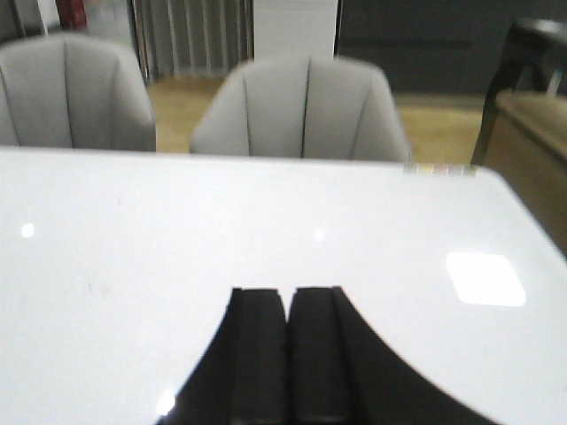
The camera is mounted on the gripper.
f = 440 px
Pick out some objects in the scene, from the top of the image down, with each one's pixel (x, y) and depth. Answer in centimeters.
gray upholstered chair: [66, 90], 113.9 cm
gray upholstered chair: [295, 107], 100.5 cm

